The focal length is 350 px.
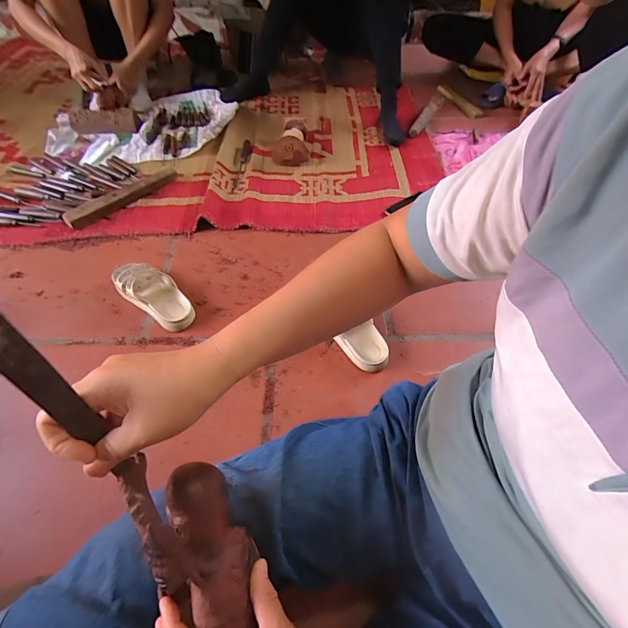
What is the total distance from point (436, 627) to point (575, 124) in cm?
39.9

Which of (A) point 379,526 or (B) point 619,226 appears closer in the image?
(B) point 619,226

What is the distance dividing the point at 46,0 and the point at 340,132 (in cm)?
97.3

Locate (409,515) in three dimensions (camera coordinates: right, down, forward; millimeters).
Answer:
(97, 204, 357)

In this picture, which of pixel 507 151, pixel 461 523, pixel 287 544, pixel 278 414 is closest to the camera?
pixel 507 151

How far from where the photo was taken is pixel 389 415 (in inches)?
16.69

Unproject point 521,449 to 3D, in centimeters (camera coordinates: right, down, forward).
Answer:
(13.3, 8.7, 22.6)

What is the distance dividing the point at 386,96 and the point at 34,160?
1111mm

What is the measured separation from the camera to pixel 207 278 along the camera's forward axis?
0.809m

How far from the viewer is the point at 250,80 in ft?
4.437

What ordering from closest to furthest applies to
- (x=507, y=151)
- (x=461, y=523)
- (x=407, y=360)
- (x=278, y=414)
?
(x=507, y=151) < (x=461, y=523) < (x=278, y=414) < (x=407, y=360)

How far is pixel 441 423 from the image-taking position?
35.7 centimetres

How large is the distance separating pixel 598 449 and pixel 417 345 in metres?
0.522

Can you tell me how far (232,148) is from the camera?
3.807 ft

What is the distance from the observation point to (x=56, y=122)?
1.196 meters

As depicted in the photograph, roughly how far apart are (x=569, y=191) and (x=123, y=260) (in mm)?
888

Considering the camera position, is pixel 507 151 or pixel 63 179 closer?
pixel 507 151

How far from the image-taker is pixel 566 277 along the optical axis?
192mm

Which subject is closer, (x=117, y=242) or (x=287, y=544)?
(x=287, y=544)

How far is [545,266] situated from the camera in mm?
199

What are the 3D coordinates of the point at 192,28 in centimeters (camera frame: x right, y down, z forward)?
(-55.2, -130.2, 160.9)

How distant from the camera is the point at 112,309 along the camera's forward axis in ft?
2.476

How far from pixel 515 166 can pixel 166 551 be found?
13.72 inches
